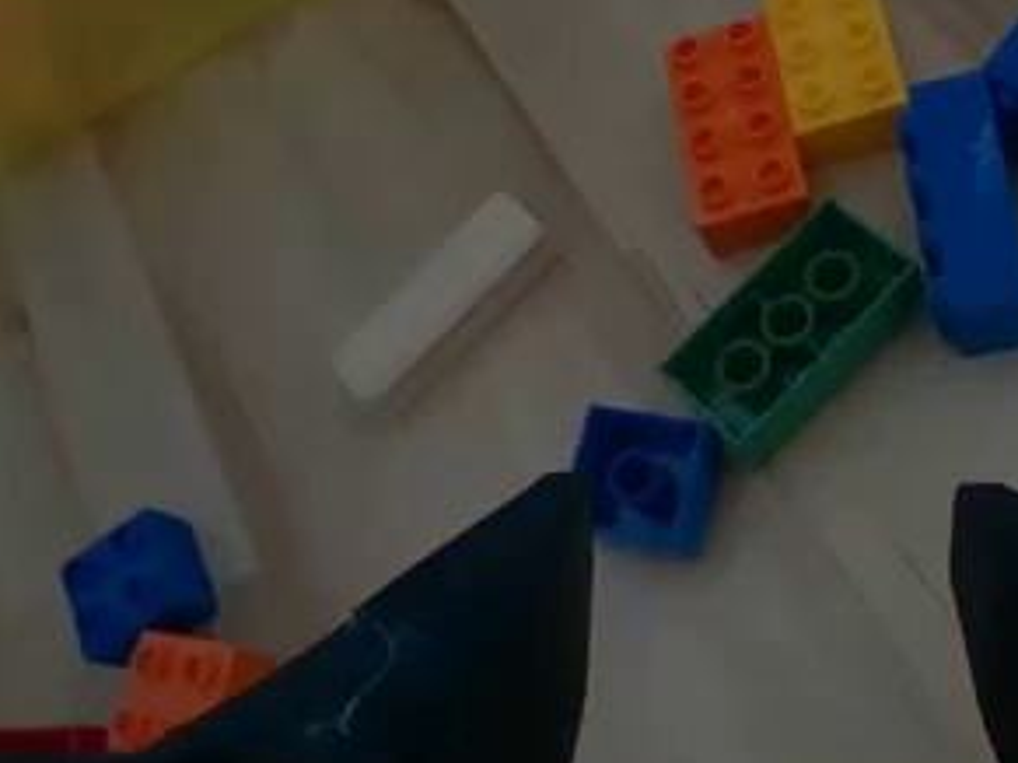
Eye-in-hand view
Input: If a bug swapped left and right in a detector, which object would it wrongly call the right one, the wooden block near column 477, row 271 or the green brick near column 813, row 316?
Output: The wooden block.
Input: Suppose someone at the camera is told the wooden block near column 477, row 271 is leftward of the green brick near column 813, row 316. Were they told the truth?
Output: Yes.
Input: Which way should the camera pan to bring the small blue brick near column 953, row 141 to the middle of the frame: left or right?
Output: Right.
